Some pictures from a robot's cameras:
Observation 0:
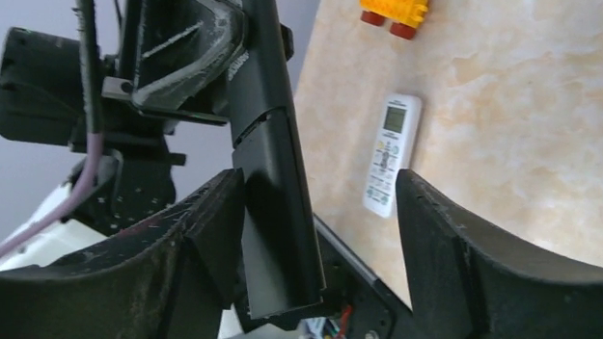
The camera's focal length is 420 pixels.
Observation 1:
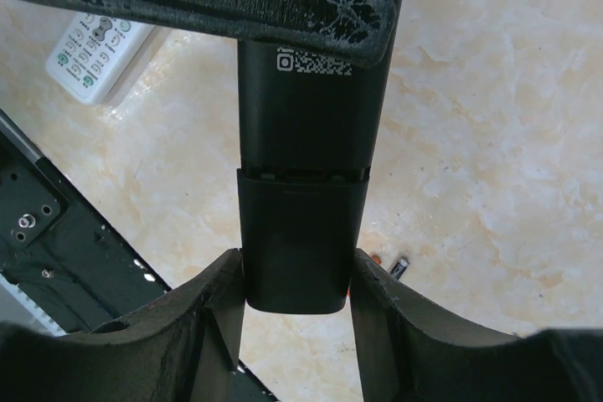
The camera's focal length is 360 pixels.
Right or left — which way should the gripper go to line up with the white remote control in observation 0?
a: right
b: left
a
